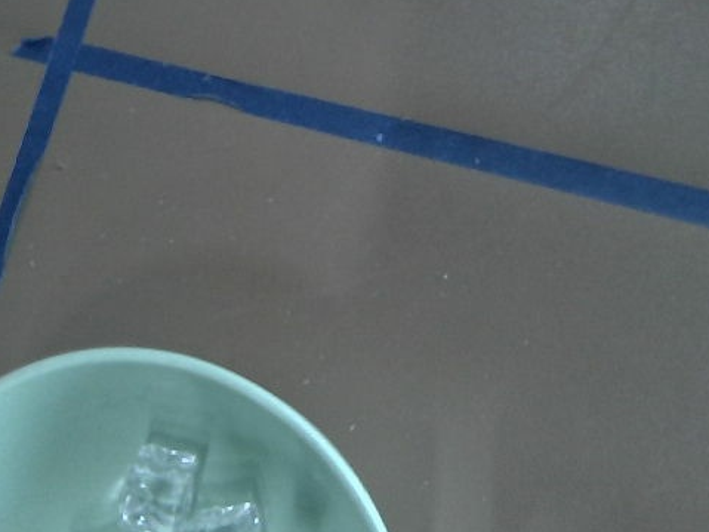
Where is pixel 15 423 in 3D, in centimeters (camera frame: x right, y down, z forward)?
(-9.1, 4.2, 18.2)

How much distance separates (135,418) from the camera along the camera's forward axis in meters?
0.193

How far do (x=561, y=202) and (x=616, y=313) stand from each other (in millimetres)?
35

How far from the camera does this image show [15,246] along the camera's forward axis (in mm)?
224

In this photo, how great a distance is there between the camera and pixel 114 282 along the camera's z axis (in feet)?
0.713

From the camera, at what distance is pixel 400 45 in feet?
0.694

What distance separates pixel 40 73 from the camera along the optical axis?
22.9 cm

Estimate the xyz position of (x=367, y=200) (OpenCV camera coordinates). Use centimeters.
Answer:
(0.4, -2.0, 20.8)

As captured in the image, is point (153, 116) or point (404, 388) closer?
point (404, 388)

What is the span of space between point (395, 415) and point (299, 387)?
0.030 m

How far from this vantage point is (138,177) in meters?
0.220

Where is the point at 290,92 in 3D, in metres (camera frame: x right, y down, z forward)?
(-0.020, -0.055, 0.215)

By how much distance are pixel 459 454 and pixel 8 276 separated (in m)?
0.155

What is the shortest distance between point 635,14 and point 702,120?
0.037m

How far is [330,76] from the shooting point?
0.214m

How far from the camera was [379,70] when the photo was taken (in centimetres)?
21.2

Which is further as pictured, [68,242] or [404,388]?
[68,242]

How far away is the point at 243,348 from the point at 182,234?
0.041 metres

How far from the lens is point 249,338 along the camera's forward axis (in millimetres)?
209

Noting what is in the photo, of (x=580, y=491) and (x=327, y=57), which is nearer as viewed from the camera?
(x=580, y=491)
